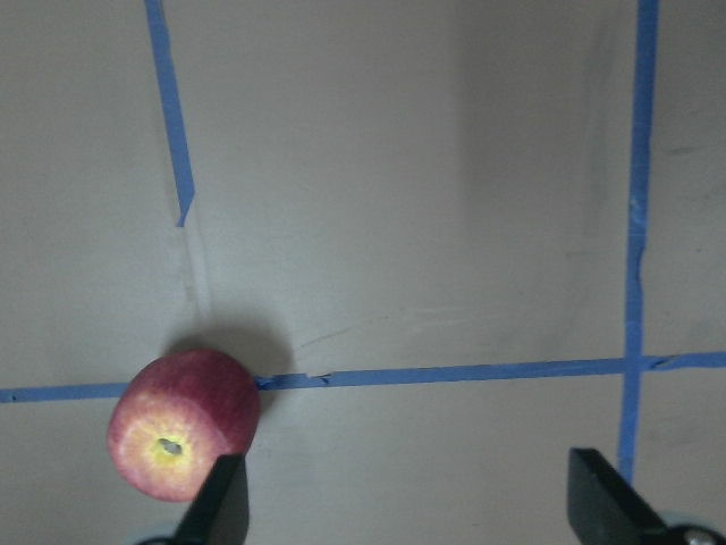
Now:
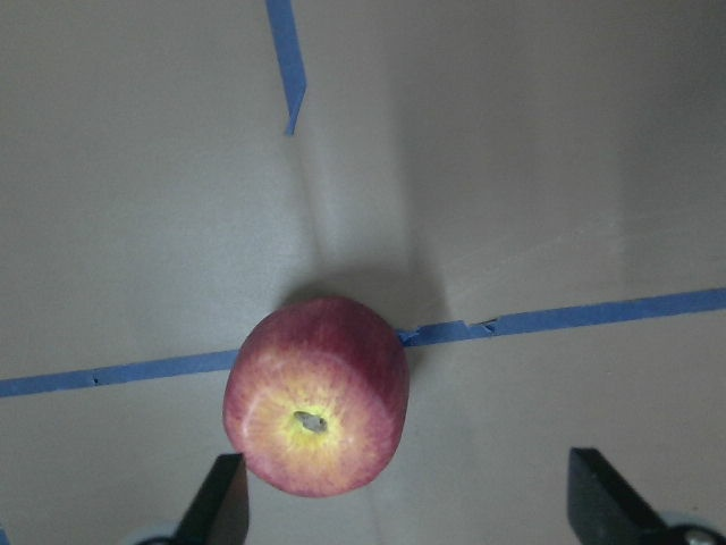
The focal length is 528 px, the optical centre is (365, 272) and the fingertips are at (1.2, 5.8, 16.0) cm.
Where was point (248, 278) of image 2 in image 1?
[143, 328]
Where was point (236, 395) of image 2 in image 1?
[116, 424]
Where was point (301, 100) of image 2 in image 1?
[190, 203]
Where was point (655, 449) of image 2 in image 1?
[445, 478]
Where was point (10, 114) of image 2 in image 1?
out of view
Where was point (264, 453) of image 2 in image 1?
[134, 467]
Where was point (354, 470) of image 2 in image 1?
[200, 483]
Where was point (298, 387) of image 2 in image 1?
[161, 422]
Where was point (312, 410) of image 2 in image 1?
[171, 438]
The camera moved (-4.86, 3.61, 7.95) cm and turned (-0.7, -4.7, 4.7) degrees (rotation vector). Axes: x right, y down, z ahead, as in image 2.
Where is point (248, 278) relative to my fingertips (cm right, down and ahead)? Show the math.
In image 1: (143, 328)
Lens distortion: small
Without the rotation = (143, 328) rotated by (0.7, 4.7, -4.7) degrees = (197, 336)
Parallax in y = 336 - 278 = 58 px
Pixels from centre = 336 - 272 = 64 px
Depth = (focal length * move down - pixels from centre * move ahead) / parallax = (528 * 3.61 - 64 * 7.95) / 58 = (1906.08 - 508.8) / 58 = 1397.28 / 58 = 24.1 cm
Right of the camera = (x - centre x) * depth / focal length = (248 - 365) * 24.1 / 528 = -5.3 cm
Down from the camera = (y - centre y) * depth / focal length = (278 - 272) * 24.1 / 528 = 0.3 cm
Offset = (right, down, depth) - fingertips = (-5.3, 0.3, 24.1) - (1.2, 5.8, 16.0) = (-6.5, -5.5, 8.1) cm
If I closed now, would that point be between the fingertips? no
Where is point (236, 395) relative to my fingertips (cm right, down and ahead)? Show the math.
In image 1: (116, 424)
Lens distortion: small
Without the rotation = (116, 424) rotated by (0.7, 4.7, -4.7) degrees = (180, 430)
Parallax in x = 180 - 236 = -56 px
Pixels from centre = 180 - 365 = -185 px
Depth = (focal length * move right - pixels from centre * move ahead) / parallax = (528 * (-4.86) - (-185) * 7.95) / (-56) = (-2566.08 - (-1470.75)) / (-56) = -1095.33 / (-56) = 19.6 cm
Right of the camera = (x - centre x) * depth / focal length = (236 - 365) * 19.6 / 528 = -4.8 cm
Down from the camera = (y - centre y) * depth / focal length = (395 - 272) * 19.6 / 528 = 4.6 cm
Offset = (right, down, depth) - fingertips = (-4.8, 4.6, 19.6) - (1.2, 5.8, 16.0) = (-6.0, -1.2, 3.6) cm
If I closed now, would that point be between the fingertips? no
